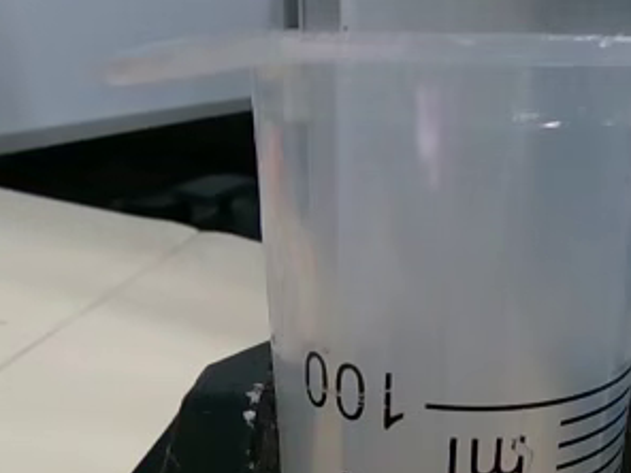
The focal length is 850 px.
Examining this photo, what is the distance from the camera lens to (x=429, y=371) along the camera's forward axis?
0.225 ft

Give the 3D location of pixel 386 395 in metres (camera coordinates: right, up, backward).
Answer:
(0.006, -0.013, -0.070)

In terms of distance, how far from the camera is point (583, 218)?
0.07m

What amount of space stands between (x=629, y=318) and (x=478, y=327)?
0.051ft

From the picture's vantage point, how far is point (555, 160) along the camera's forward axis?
0.07 m

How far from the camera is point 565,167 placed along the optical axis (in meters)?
0.07

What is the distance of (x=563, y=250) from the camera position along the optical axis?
6.7 cm

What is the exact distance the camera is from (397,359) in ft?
0.23

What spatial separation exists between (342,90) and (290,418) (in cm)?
3.1

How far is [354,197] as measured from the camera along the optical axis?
6.8 cm

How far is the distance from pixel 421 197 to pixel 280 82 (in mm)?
16

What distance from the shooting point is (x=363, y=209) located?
0.07 m

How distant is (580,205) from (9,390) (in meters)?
0.39

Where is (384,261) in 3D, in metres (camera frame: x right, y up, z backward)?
(0.006, -0.002, -0.068)

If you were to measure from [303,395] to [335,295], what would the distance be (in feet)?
0.04

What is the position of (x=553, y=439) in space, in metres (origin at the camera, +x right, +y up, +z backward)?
(0.020, -0.017, -0.070)

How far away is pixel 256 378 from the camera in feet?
0.27
